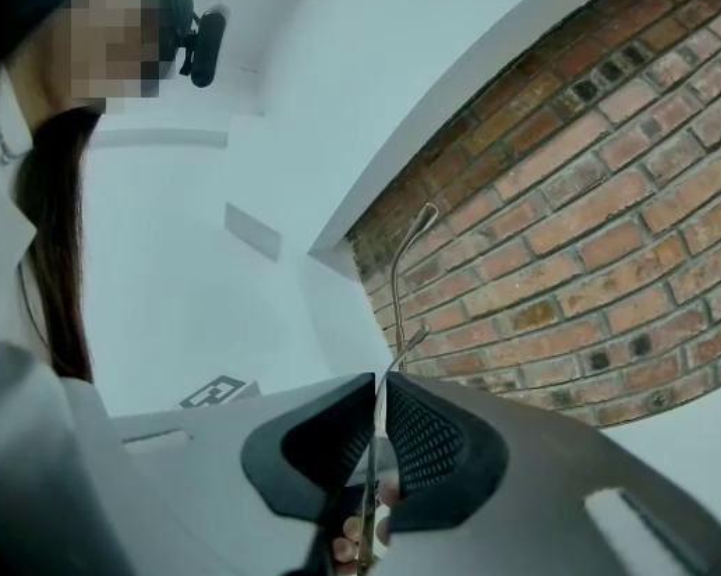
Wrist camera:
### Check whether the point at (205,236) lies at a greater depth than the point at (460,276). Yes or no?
Yes.

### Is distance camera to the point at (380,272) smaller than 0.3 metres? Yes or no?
No.

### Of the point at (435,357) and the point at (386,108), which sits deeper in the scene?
The point at (435,357).

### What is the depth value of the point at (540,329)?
0.298 metres.

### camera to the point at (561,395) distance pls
0.269 metres.

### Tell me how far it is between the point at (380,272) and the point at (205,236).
0.580 metres.

